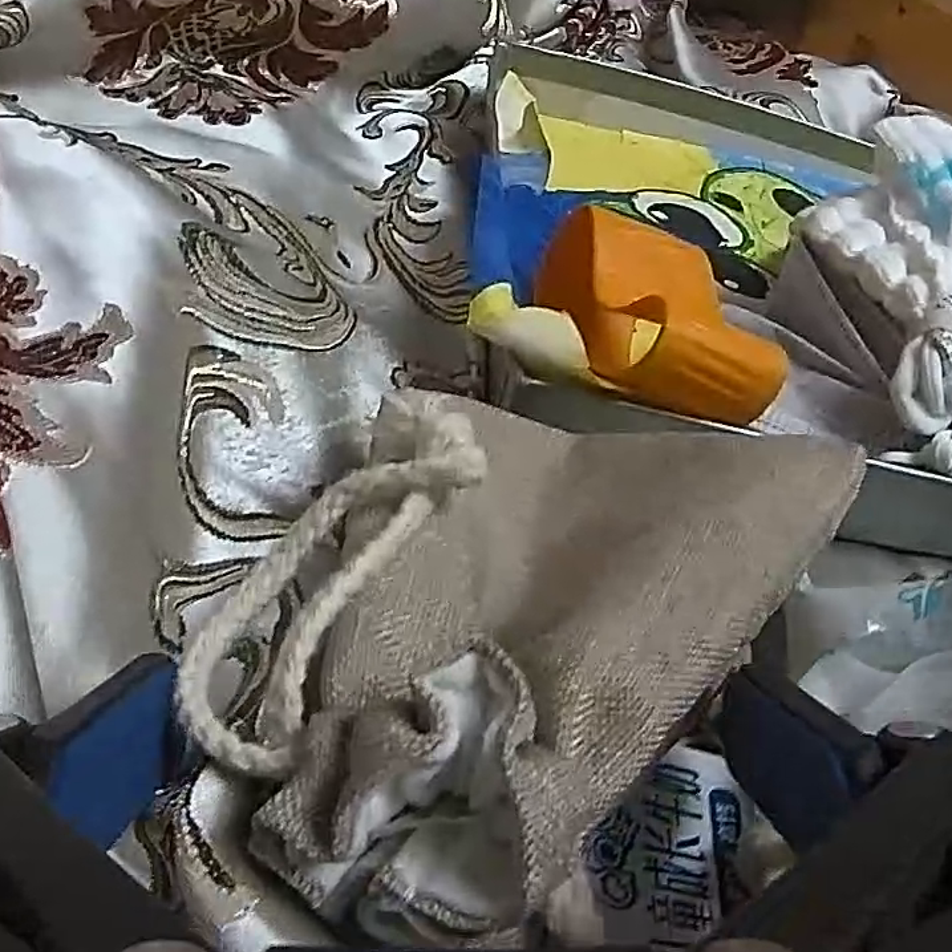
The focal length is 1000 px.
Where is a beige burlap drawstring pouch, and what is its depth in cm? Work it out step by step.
Pixel: (530, 602)
Edge pixels: (313, 504), (672, 735)
Span in pixels = sqrt((672 - 313)^2 + (735 - 504)^2) = 427 px
Real span: about 6.7 cm
Depth = focal length * real span / span in pixels = 1000 * 6.7 / 427 = 15.7 cm
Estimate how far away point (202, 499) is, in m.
0.201
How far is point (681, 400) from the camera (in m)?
0.247
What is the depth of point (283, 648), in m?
0.136
